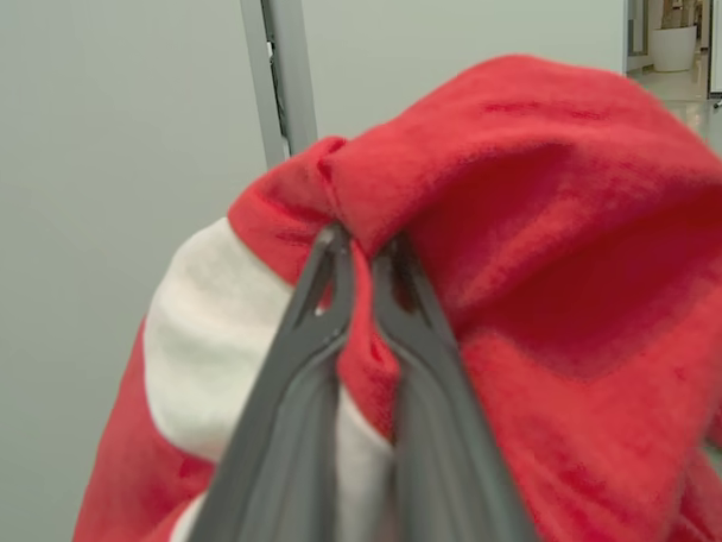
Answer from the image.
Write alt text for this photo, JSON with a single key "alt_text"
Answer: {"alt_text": "Close-up of a gripper pinching a bunched red and white cloth in front of pale grey-green panels"}
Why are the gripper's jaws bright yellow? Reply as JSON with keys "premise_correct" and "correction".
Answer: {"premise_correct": false, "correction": "The jaws are dark grey, not bright yellow."}
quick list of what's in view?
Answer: gripper jaws, red and white fabric, pale panels, potted plant in back
closest to cam between point (20, 51) and point (268, 195)? Use a full sentence.
Answer: The nearer to the camera, of point (20, 51) and point (268, 195), is point (268, 195).
